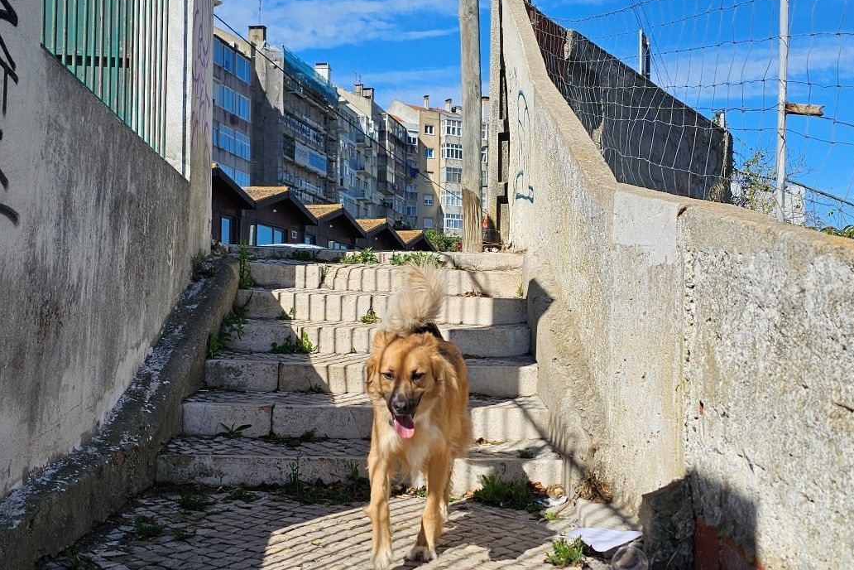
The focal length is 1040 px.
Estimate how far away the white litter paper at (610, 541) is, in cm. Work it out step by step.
Opposite edges: (570, 534), (640, 537)
Physical size ≈ 31.2 cm
Size in pixels = sqrt((640 - 570)^2 + (537 - 534)^2) = 70 px
Distance = focal length * physical size / size in pixels = 1040 * 31.2 / 70 = 463.5 cm
